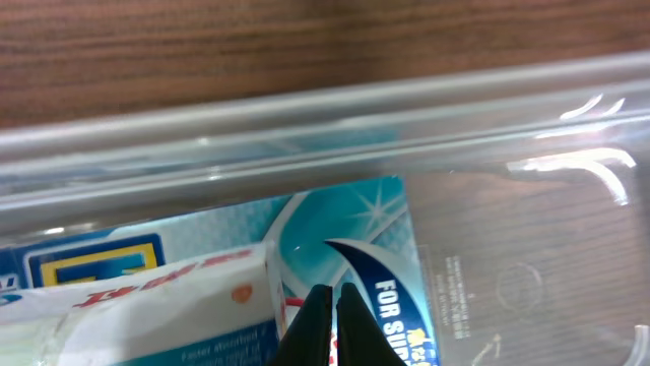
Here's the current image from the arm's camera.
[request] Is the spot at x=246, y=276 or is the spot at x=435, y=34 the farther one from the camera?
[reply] The spot at x=435, y=34, it's more distant.
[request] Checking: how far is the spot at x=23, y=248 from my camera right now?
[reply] 9.9cm.
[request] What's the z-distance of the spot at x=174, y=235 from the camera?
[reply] I'd say 10.4cm.
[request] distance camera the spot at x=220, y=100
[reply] Somewhere near 13.8cm.
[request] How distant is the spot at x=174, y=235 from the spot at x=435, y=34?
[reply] I get 13.3cm.
